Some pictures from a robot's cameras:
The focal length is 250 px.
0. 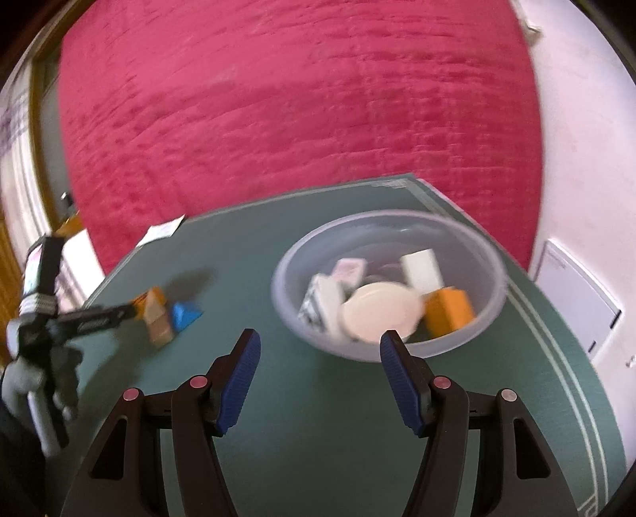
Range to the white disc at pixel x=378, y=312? I'd estimate 19.0 centimeters.
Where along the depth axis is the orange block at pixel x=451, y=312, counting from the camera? 14.6 centimeters, roughly.
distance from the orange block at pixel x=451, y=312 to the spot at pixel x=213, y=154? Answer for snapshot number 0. That's roughly 64.0 centimeters.
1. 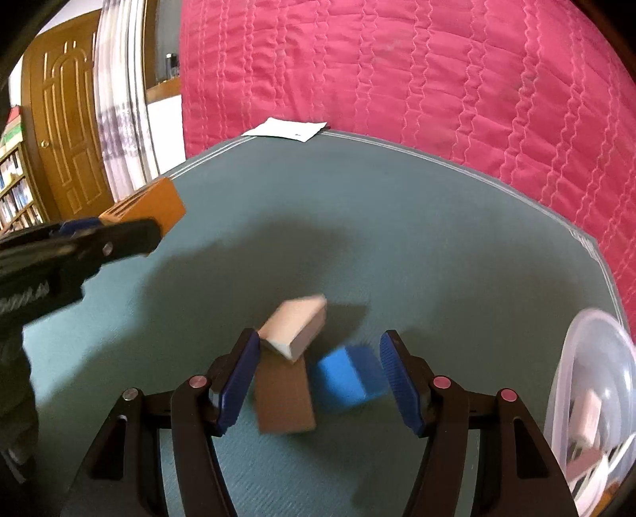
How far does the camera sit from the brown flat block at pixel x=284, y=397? Depth: 10.8 centimeters.
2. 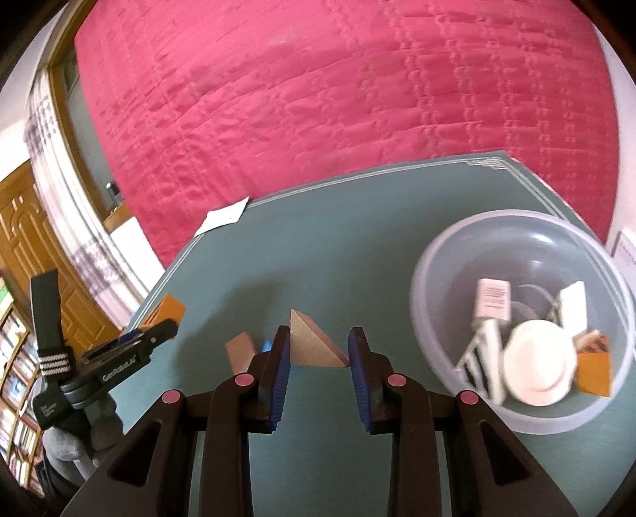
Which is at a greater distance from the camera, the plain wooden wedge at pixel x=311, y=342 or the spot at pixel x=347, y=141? The spot at pixel x=347, y=141 is deeper.
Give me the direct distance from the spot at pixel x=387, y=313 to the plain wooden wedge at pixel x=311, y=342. Estimated: 12.2 centimeters.
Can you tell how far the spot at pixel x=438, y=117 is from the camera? It's roughly 39.2 centimeters from the lens.
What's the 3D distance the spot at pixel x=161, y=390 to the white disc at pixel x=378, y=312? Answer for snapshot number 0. Best guess: 21.3 centimeters.
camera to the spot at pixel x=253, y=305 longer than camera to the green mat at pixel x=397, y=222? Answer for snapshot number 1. no
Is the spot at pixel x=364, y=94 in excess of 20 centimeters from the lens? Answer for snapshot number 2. yes
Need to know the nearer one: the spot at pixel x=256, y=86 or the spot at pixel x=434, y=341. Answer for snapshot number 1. the spot at pixel x=434, y=341
